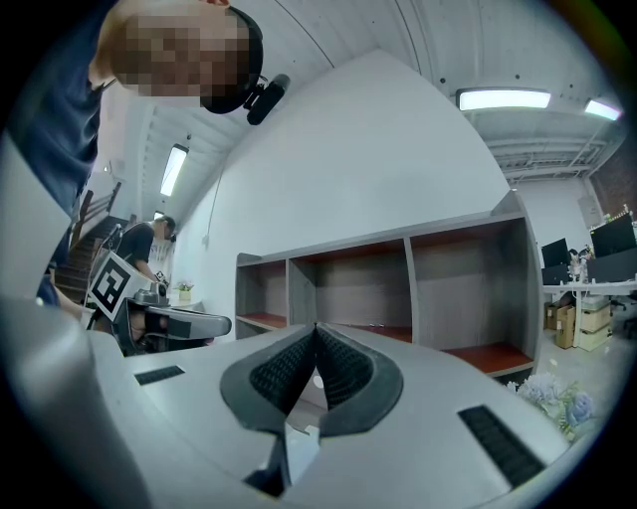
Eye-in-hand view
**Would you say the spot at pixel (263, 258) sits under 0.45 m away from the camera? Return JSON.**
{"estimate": false}

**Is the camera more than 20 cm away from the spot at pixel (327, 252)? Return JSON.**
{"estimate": true}

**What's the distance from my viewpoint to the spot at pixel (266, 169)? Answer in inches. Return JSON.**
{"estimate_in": 34.6}

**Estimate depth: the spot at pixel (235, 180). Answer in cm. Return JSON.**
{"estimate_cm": 116.9}

